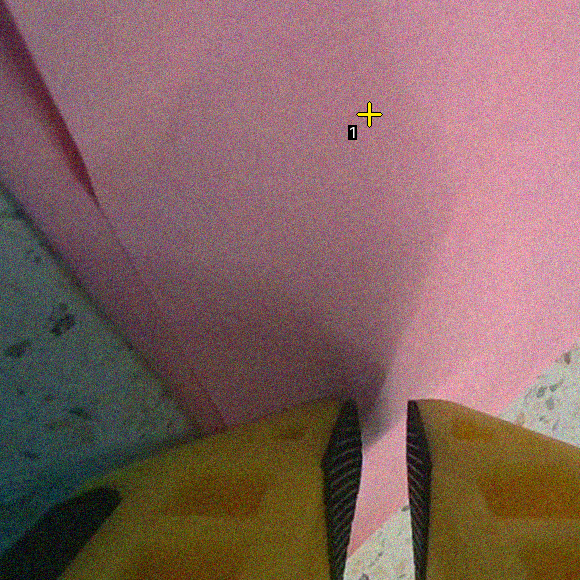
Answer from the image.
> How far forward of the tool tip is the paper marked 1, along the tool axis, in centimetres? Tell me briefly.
Close to 0.9 cm.
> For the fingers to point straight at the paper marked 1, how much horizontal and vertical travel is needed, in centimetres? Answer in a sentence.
Shift it 0.1 cm left and 4.7 cm up.
